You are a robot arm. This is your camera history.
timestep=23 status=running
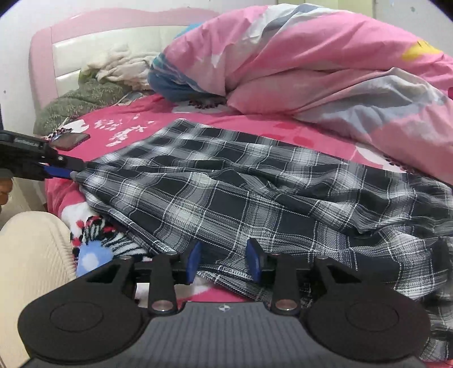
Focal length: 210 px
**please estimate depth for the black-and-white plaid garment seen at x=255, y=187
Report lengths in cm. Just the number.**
20.6

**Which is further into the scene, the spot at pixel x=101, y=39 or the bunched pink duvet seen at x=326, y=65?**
spot at pixel x=101, y=39

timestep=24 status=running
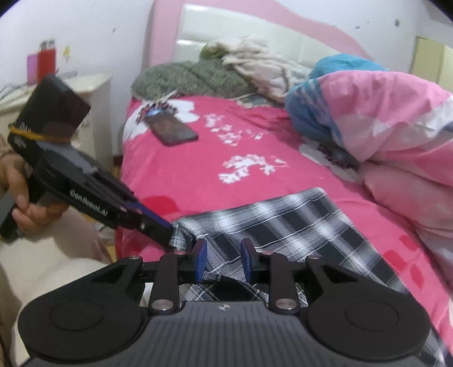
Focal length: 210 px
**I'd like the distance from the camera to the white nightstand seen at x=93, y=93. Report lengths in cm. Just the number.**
54.1

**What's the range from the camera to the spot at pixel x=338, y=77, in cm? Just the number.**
35.1

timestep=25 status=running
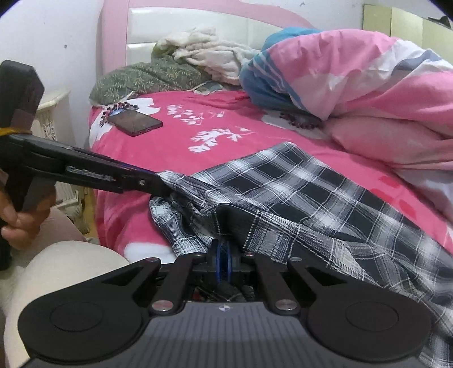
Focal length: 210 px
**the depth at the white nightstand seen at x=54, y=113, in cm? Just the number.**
47.2

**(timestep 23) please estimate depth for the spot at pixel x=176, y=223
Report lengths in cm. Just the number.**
16.8

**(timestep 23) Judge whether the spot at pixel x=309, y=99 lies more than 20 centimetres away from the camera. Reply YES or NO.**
YES

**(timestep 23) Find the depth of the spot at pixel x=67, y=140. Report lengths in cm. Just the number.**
43.5

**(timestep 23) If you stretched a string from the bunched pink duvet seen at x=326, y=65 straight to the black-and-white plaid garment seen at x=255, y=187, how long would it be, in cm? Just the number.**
36.2

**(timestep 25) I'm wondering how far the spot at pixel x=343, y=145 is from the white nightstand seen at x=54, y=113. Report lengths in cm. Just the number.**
81.9

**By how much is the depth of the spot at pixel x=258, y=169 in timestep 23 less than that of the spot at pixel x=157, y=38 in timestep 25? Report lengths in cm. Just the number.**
49.0

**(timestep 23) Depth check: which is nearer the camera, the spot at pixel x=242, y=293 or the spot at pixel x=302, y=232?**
spot at pixel x=242, y=293

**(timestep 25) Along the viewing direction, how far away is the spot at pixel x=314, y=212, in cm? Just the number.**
20.8

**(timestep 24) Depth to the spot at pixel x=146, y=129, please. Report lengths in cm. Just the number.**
43.7

